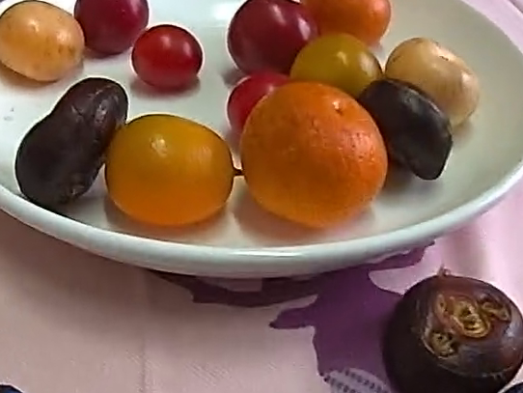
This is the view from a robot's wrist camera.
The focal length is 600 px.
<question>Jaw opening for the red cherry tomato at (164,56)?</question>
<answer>That'd be about 3 cm.</answer>
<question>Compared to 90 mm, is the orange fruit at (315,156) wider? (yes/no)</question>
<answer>No</answer>
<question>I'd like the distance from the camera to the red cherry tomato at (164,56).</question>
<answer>I'd say 24 cm.</answer>
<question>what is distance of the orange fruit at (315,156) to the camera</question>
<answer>Maybe 17 cm.</answer>
